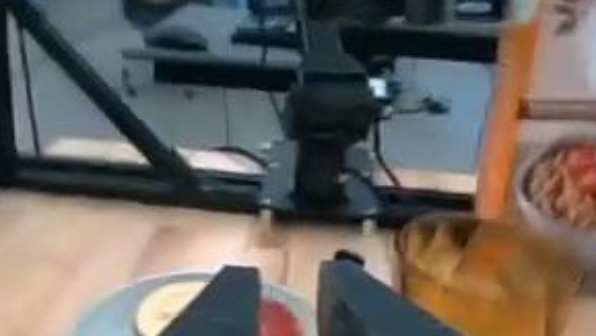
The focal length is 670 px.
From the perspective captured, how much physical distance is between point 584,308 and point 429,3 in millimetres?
314

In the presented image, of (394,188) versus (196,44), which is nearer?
(394,188)

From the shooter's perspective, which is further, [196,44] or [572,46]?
[196,44]

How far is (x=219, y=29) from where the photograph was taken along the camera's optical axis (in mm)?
1313

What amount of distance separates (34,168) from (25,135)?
0.040m

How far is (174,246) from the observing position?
2.095 feet

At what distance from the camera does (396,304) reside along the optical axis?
8.7 centimetres

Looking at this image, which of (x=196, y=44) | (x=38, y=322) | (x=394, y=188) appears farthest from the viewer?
(x=196, y=44)

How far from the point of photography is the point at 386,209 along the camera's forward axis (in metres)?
0.725

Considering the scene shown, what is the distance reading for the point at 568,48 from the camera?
0.542 meters

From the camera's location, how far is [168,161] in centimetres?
70.9

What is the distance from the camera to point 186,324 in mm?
77

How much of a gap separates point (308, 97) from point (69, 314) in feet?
1.009

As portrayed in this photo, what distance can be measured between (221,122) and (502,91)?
707mm

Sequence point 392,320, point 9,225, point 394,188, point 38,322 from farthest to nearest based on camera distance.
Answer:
point 394,188, point 9,225, point 38,322, point 392,320

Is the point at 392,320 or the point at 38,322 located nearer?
the point at 392,320

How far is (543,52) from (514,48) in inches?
0.86

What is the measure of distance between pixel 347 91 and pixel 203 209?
201 millimetres

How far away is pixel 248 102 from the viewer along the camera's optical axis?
1201 mm

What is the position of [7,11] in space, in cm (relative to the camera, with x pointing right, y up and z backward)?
(-30.0, 16.2, -65.7)

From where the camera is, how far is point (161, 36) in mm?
1194

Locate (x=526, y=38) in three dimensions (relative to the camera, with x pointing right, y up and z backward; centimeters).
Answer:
(17.9, 10.3, -54.5)

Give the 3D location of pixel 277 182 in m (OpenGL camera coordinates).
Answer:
(-0.025, -0.016, -0.742)
